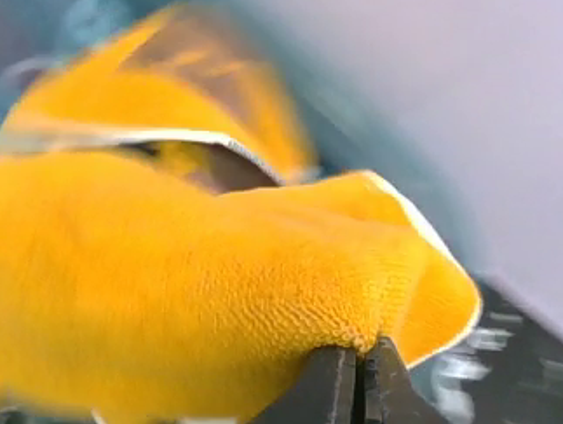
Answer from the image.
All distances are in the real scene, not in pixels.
Between the point at (382, 149) and the point at (340, 405), the distance is 33.5 centimetres.
Between the point at (11, 348) and the point at (457, 11), the one that lies farther from the camera is the point at (457, 11).
The point at (530, 358) lies at roughly 47.9 centimetres from the camera.
The range from the camera to the point at (555, 131) is 38.6 centimetres.
Of the point at (340, 405) and the point at (265, 367), the more distant from the viewpoint is the point at (265, 367).
